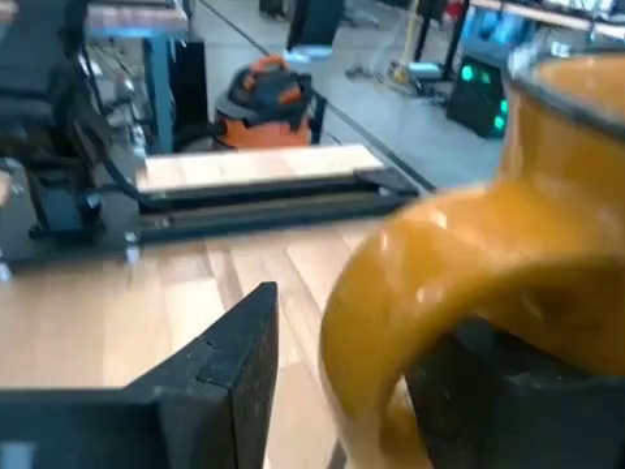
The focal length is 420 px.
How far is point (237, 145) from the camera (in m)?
1.888
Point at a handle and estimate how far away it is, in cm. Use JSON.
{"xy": [491, 242], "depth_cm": 7.0}
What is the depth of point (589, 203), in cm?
6.9
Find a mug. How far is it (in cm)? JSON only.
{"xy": [557, 252], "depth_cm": 6.7}
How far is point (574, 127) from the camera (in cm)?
6.7
